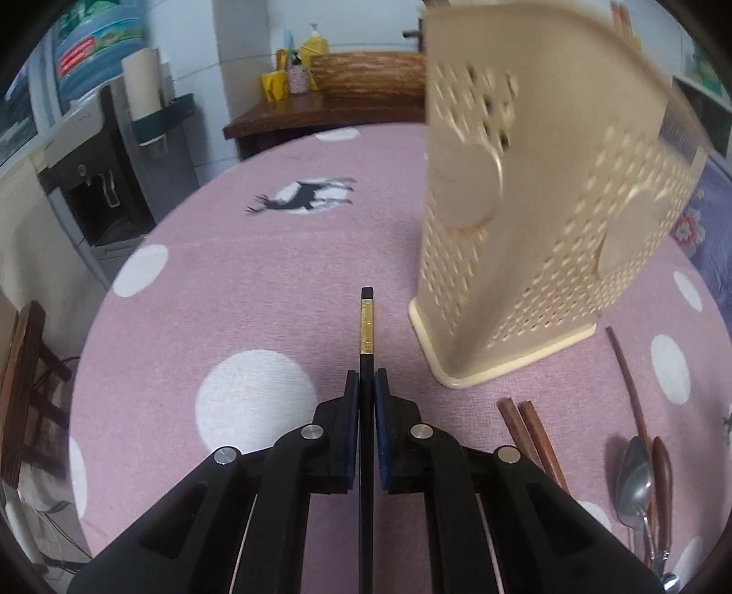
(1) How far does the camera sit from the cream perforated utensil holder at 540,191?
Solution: 50 millimetres
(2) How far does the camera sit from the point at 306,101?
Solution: 627 millimetres
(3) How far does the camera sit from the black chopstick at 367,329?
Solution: 142 millimetres
